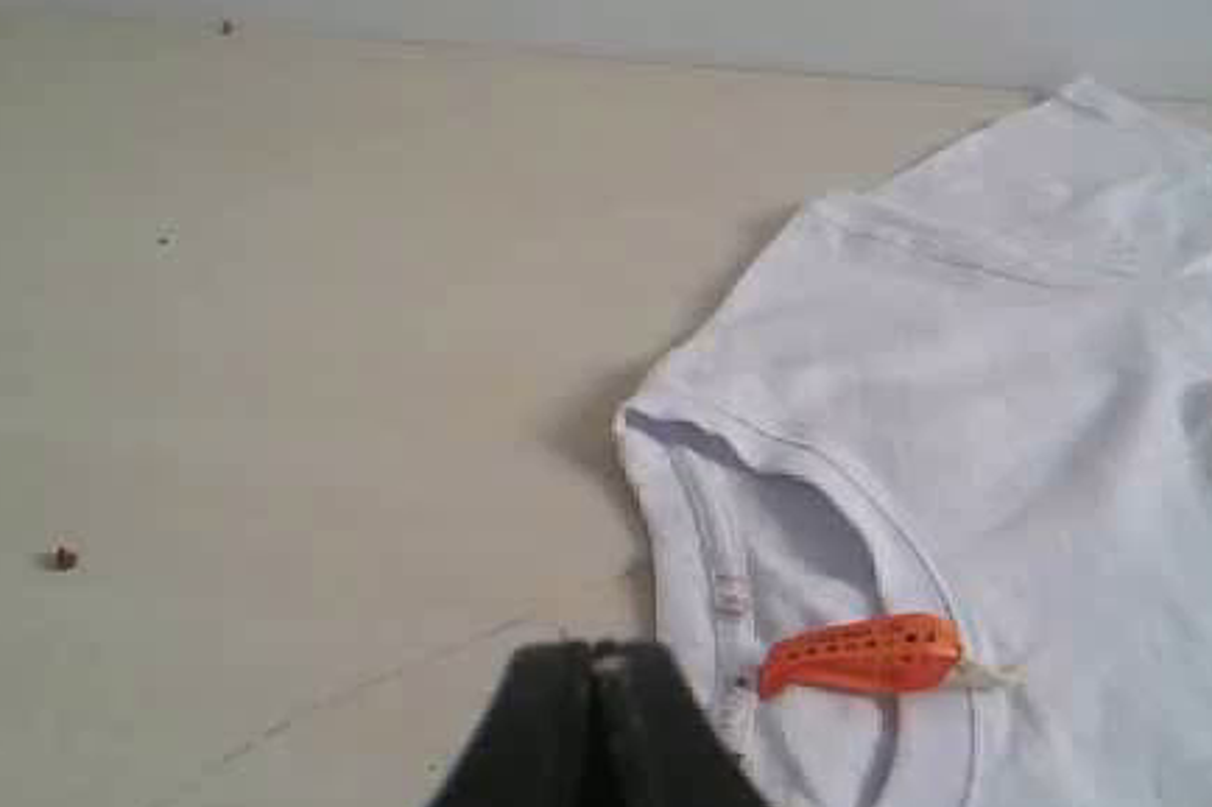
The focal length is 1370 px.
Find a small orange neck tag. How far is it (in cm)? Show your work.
Pixel: (861, 654)
Edge pixels: (758, 667), (967, 650)
Size in the image = sqrt((967 - 758)^2 + (667 - 650)^2) = 210 px
True size ≈ 5.1 cm
Distance from the camera = focal length * true size / size in the image = 1370 * 5.1 / 210 = 33.3 cm
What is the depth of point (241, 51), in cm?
66.6
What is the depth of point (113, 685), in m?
0.343
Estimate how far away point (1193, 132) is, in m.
0.631
